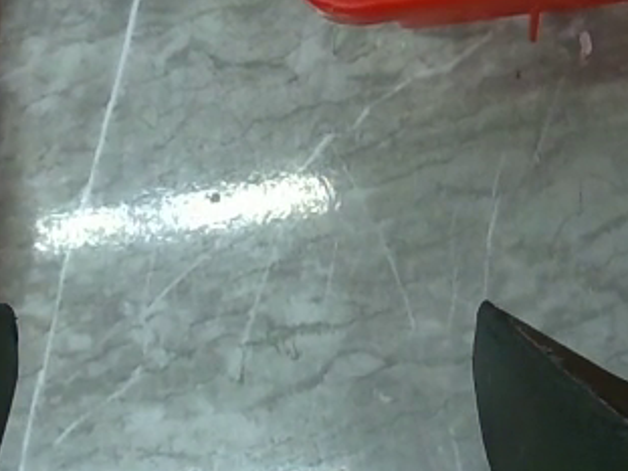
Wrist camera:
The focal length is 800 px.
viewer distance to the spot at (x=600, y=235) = 243 mm
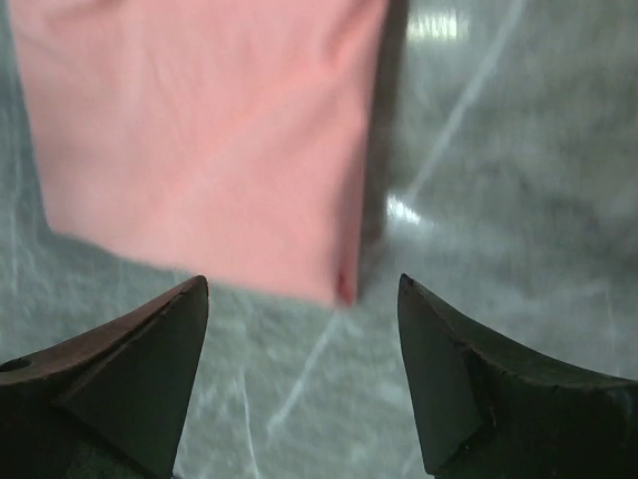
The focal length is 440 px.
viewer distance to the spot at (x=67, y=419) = 67 mm
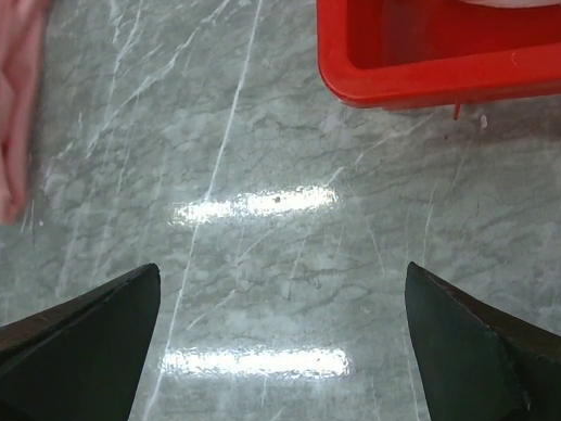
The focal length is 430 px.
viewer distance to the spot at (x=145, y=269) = 140 mm
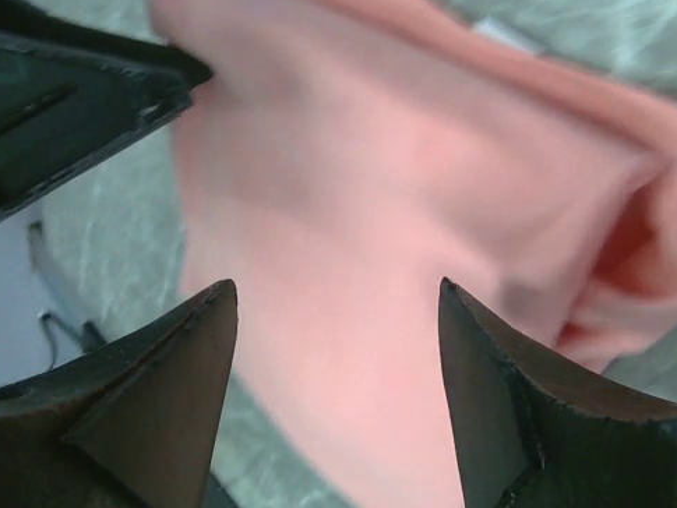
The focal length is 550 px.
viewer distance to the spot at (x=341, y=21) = 197 mm
